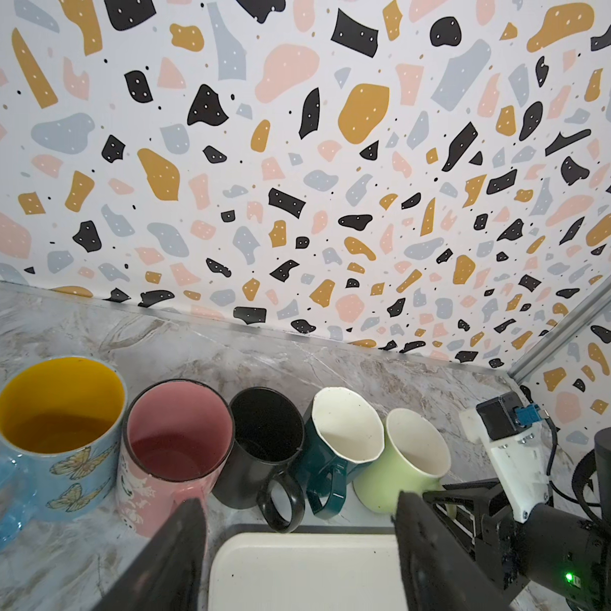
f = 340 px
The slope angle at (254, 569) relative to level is 1°.
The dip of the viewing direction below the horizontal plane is 34°.
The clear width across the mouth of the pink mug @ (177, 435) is 8 cm.
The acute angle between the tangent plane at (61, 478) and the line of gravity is 1°.
